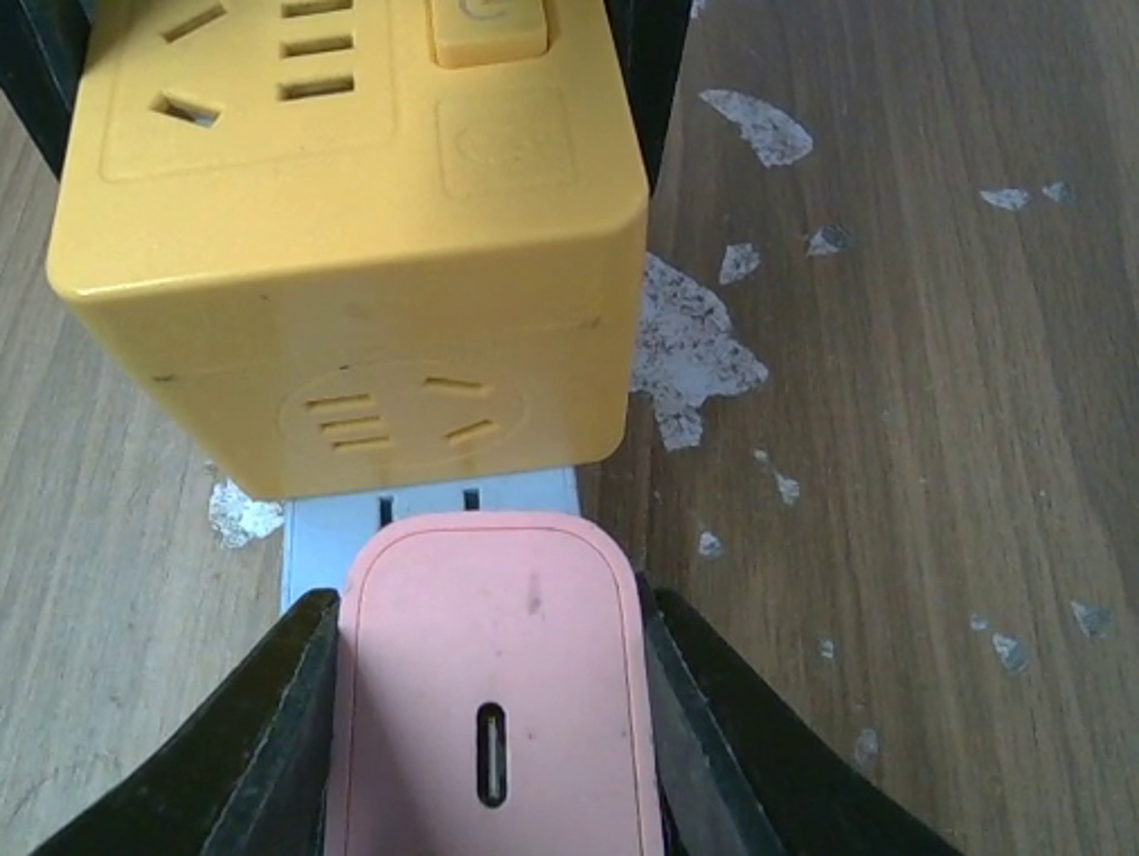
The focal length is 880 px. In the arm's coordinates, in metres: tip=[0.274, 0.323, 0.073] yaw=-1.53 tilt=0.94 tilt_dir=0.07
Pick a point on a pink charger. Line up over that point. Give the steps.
Pink charger: at (485, 683)
Spot straight below the gripper: (492, 639)
Offset right in the image: about 0.000 m
Offset up in the image: about -0.006 m
Image right, in the arm's axes = (cos(yaw), sin(yaw)) = (cos(-1.53), sin(-1.53)) = (0.041, -0.999)
Image up, in the arm's axes = (-sin(yaw), cos(yaw)) = (0.999, 0.041)
Move = offset right * image right + offset up * image up = 0.000 * (0.041, -0.999) + (-0.006) * (0.999, 0.041) = (-0.006, 0.000) m
Target = tip + move = (0.274, 0.323) + (-0.006, 0.000) = (0.268, 0.323) m
Distance to move = sqrt((-0.006)^2 + 0.000^2) = 0.006 m
Lined up before moving (within 0.02 m)? 0.006 < 0.02, so yes
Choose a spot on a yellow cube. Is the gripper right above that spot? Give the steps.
Yellow cube: at (352, 134)
Spot straight below the gripper: (492, 639)
Offset right in the image: about -0.012 m
Offset up in the image: about 0.045 m
Image right, in the arm's axes = (cos(yaw), sin(yaw)) = (cos(-1.53), sin(-1.53)) = (0.041, -0.999)
Image up, in the arm's axes = (-sin(yaw), cos(yaw)) = (0.999, 0.041)
Move = offset right * image right + offset up * image up = -0.012 * (0.041, -0.999) + 0.045 * (0.999, 0.041) = (0.044, 0.014) m
Target = tip + move = (0.274, 0.323) + (0.044, 0.014) = (0.318, 0.337) m
Distance to move = sqrt(0.044^2 + 0.014^2) = 0.046 m
Lined up (within 0.02 m)? 0.046 >= 0.02, so no
